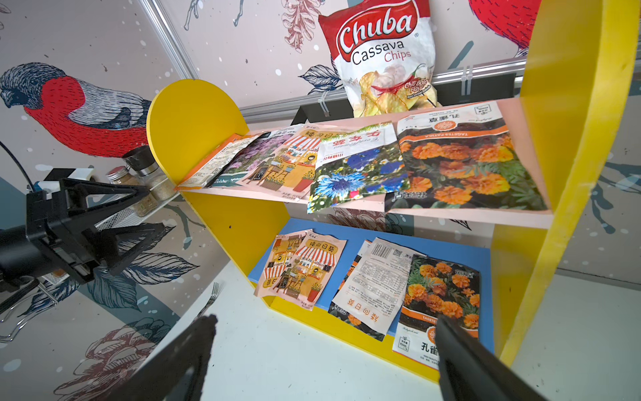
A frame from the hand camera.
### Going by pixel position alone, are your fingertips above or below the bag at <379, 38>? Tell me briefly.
The fingertips appear below the bag at <379, 38> in the image.

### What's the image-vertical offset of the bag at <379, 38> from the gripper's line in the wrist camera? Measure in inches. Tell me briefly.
5.6 in up in the tool frame.

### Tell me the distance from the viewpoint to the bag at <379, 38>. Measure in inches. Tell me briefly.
Its depth is about 14.2 in.

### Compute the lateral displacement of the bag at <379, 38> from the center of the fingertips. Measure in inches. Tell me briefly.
3.5 in right.

